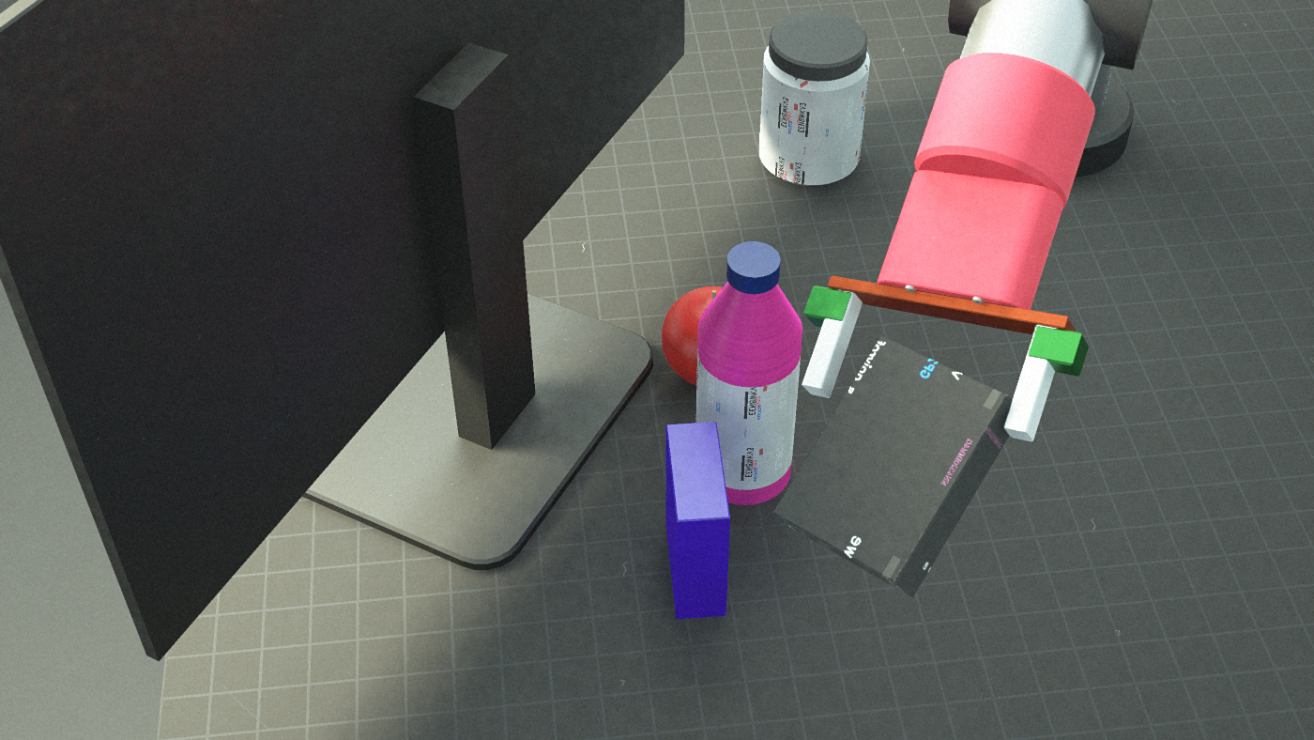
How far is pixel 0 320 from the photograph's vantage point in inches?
91.25

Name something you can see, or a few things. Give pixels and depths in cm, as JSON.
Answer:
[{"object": "box", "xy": [696, 519], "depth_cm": 93.2}, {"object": "jar", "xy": [814, 97], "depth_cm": 120.6}]

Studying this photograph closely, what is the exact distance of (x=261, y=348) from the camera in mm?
843

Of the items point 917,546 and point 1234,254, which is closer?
point 917,546

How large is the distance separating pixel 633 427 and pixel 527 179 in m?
0.18

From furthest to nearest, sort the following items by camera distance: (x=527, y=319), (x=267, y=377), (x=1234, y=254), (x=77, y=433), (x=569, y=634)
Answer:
(x=1234, y=254) → (x=527, y=319) → (x=569, y=634) → (x=267, y=377) → (x=77, y=433)

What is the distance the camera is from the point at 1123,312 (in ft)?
3.86

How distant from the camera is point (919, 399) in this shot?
76.8 cm

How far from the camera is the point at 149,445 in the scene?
78.5cm

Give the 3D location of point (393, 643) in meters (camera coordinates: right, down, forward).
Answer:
(-0.154, 0.160, 0.987)

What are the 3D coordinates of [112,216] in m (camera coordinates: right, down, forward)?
(-0.228, -0.064, 0.706)

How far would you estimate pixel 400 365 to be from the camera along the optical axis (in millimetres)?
983

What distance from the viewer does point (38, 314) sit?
685 mm

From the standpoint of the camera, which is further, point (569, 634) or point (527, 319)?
point (527, 319)

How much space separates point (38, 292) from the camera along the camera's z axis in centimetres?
68.1

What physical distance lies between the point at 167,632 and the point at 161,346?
0.17 meters

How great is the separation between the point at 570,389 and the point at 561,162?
0.487 ft

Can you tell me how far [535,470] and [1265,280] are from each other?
1.777 ft
